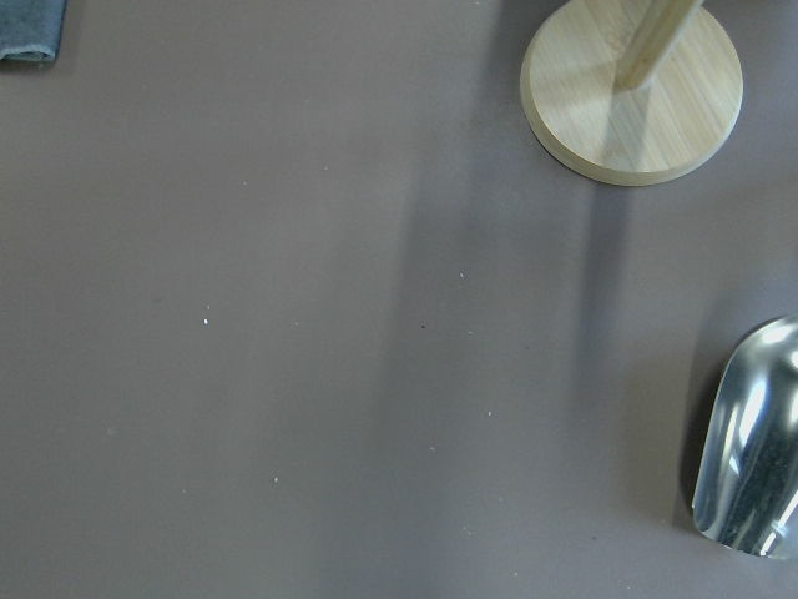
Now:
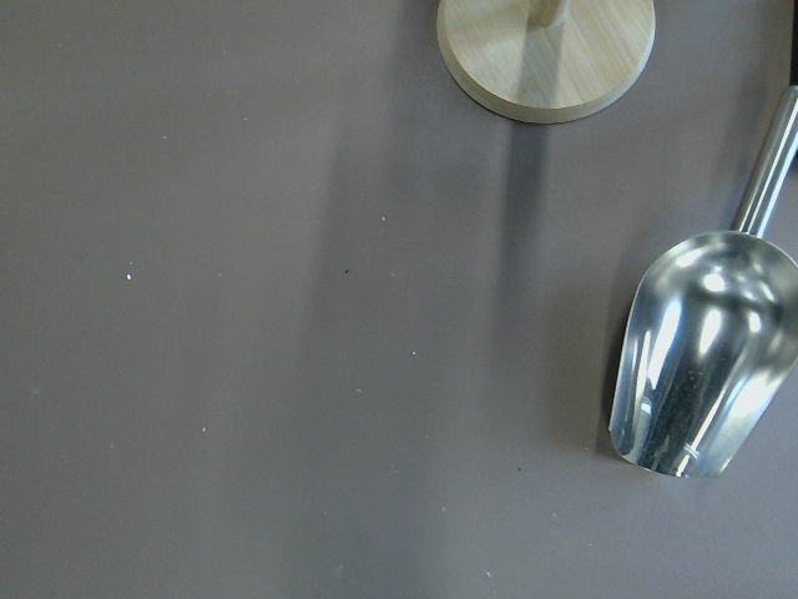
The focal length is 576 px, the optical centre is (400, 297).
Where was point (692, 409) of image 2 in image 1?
[776, 486]
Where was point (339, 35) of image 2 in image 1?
[422, 88]
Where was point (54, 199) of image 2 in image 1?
[134, 239]
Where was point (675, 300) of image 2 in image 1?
[761, 373]
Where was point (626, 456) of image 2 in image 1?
[705, 531]
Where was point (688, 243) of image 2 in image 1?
[781, 321]
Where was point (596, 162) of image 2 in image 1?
[679, 228]
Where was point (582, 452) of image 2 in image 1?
[659, 525]
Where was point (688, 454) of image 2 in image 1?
[774, 532]
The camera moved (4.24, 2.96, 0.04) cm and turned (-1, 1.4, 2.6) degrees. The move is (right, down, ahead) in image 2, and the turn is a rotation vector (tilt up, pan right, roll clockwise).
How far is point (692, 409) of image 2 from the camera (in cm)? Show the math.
Same point in image 1: (776, 486)
Lens distortion: small
Without the rotation = (776, 486) rotated by (1, -1.4, -2.6) degrees = (762, 456)
Disparity in x = 762 - 692 = 70 px
Pixels from centre = 762 - 400 = 362 px
Depth = (focal length × move right - pixels from centre × move ahead) / disparity = (576 × 4.24 - 362 × 0.04) / 70 = (2442.24 - 14.48) / 70 = 2427.76 / 70 = 34.7 cm
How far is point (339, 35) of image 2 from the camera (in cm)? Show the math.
Same point in image 1: (422, 88)
Lens distortion: small
Without the rotation = (422, 88) rotated by (1, -1.4, -2.6) degrees = (398, 76)
Disparity in x = 398 - 339 = 59 px
Pixels from centre = 398 - 400 = -2 px
Depth = (focal length × move right - pixels from centre × move ahead) / disparity = (576 × 4.24 - (-2) × 0.04) / 59 = (2442.24 - (-0.08)) / 59 = 2442.32 / 59 = 41.4 cm
